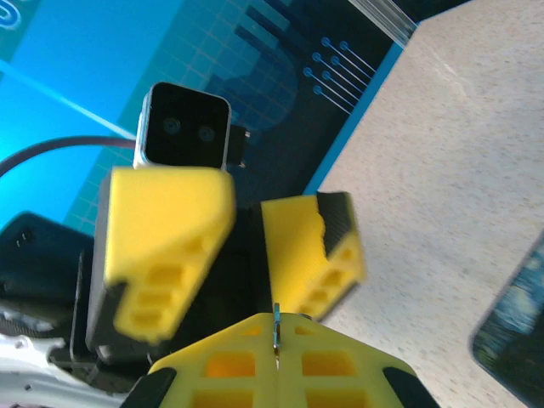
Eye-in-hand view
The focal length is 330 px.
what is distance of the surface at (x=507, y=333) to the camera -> Its depth is about 20.3 cm.
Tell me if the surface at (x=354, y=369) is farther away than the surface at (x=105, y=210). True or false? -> False.
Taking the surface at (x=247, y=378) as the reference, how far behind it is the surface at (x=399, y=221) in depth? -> About 38.2 cm further away.
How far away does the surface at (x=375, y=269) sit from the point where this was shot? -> I'd say 43.9 cm.
